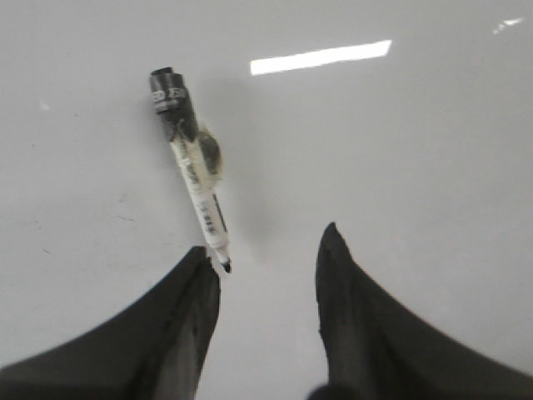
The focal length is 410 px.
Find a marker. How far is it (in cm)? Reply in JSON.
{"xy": [196, 150], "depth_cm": 24.1}
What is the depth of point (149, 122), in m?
0.255
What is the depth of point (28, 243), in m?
0.268
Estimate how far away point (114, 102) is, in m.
0.250
